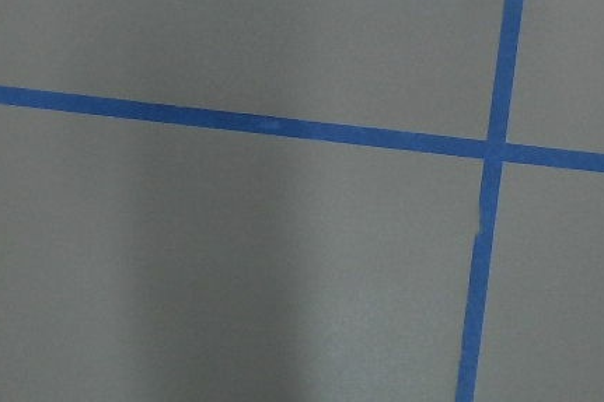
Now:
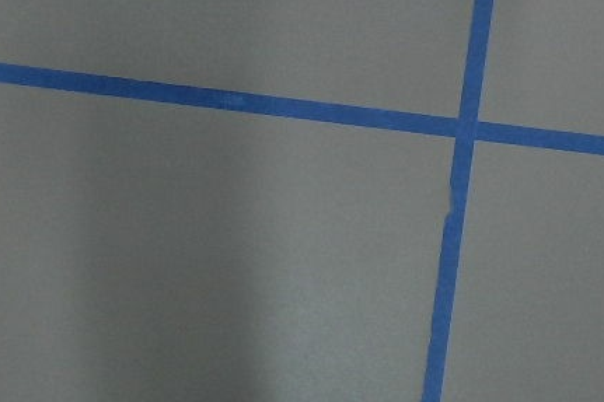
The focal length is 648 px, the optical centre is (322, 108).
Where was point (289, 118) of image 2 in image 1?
[323, 141]
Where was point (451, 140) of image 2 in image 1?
[480, 161]
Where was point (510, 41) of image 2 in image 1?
[536, 65]
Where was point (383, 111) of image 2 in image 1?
[413, 134]
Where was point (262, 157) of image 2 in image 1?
[298, 179]
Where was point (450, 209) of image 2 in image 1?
[479, 228]
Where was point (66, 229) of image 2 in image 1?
[114, 247]
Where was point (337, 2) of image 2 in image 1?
[368, 30]
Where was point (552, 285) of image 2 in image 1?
[581, 302]
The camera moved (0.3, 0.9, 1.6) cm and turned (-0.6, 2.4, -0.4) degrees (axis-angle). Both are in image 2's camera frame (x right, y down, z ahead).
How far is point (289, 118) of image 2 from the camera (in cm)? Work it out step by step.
Match in image 1: (323, 141)
Lens distortion: small
Corrected for the turn = (323, 141) rotated by (0.6, -2.4, 0.4) degrees = (296, 134)
Shift in y = 134 - 118 = 16 px
Pixels from centre = 134 - 108 = 26 px
Depth = (focal length × move down - pixels from centre × move ahead) / shift = (648 × 0.9 - 26 × 1.6) / 16 = (583.2 - 41.6) / 16 = 541.6 / 16 = 33.9 cm
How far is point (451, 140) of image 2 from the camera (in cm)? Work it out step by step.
Match in image 1: (480, 161)
Lens distortion: small
Corrected for the turn = (480, 161) rotated by (0.6, -2.4, 0.4) degrees = (451, 155)
Shift in y = 155 - 140 = 15 px
Pixels from centre = 155 - 108 = 47 px
Depth = (focal length × move down - pixels from centre × move ahead) / shift = (648 × 0.9 - 47 × 1.6) / 15 = (583.2 - 75.2) / 15 = 508 / 15 = 33.9 cm
